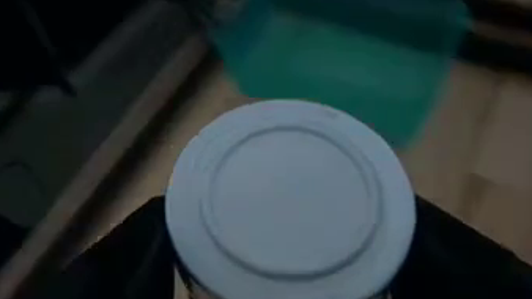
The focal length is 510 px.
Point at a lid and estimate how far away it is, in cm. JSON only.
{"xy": [291, 202], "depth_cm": 9.0}
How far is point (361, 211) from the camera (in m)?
0.09
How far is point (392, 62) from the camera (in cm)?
47.9
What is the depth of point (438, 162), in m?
0.41
